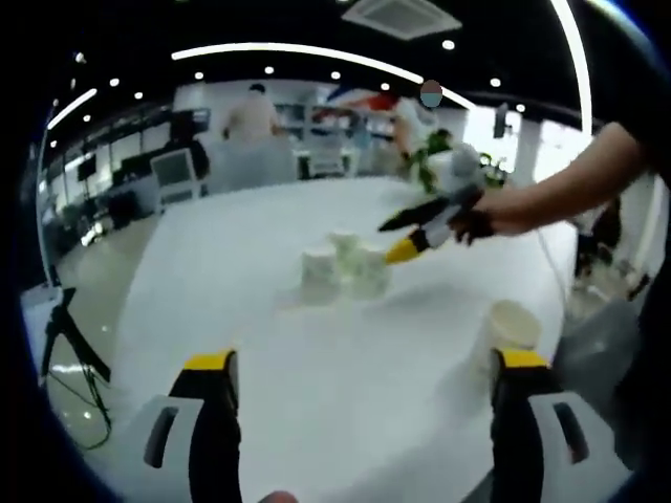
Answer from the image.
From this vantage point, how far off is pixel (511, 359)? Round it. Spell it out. eight centimetres
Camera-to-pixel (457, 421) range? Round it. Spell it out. eighteen centimetres
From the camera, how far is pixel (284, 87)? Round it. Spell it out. three hundred seventy-four centimetres
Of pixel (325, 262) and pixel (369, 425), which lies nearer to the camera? pixel (369, 425)
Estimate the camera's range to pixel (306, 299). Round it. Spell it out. thirty-five centimetres
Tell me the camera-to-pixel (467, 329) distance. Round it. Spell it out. thirty-one centimetres
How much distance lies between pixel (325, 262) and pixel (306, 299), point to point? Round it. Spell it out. eight centimetres
